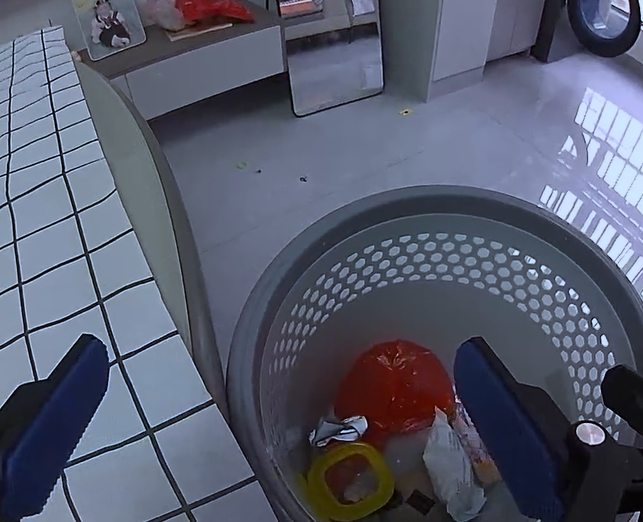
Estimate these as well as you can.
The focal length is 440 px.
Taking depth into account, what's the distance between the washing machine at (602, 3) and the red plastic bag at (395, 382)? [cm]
roughly 243.7 cm

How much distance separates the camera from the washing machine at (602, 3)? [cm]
roughly 168.2 cm

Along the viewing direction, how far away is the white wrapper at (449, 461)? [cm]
roughly 34.9 cm

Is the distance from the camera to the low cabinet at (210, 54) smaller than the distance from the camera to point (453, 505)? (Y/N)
N

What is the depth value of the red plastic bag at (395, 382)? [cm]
roughly 38.4 cm

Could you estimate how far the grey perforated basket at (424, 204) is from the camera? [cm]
roughly 29.7 cm

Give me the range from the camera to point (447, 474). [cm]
roughly 34.1 cm

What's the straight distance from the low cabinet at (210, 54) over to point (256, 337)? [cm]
roughly 123.8 cm

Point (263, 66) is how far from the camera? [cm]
roughly 135.5 cm

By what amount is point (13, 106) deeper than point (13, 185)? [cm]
roughly 7.5 cm

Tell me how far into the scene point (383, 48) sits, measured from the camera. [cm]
roughly 164.9 cm

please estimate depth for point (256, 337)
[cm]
roughly 22.8 cm

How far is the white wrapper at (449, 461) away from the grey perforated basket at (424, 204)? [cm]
roughly 22.8 cm

